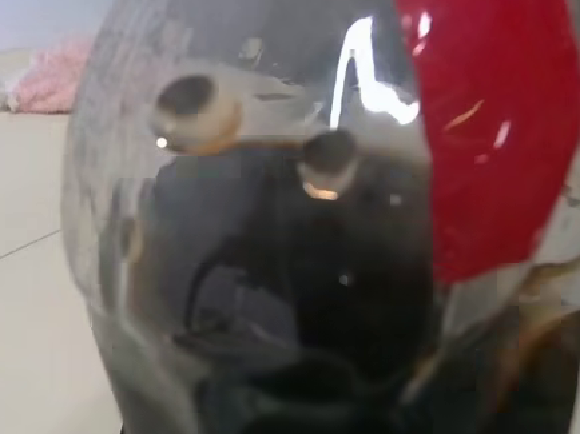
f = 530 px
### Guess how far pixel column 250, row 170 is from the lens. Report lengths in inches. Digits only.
6.1

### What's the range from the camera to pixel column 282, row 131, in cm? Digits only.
17.4

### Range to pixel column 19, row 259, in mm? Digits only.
282

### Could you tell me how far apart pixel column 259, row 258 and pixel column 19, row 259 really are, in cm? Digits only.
20.2

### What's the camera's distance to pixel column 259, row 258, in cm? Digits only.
13.7

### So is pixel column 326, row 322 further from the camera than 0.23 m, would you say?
Nope

